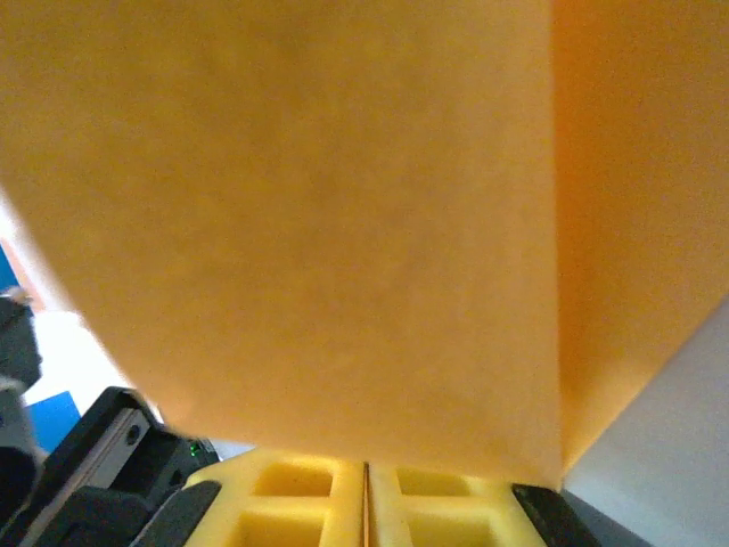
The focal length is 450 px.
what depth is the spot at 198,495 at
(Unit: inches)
Around 2.4 in
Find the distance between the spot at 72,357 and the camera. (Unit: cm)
Around 62.4 cm
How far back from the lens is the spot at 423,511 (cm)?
Around 5.7 cm
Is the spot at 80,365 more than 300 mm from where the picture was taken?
Yes
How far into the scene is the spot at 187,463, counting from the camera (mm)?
Around 147 mm
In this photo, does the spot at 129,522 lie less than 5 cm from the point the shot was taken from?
No
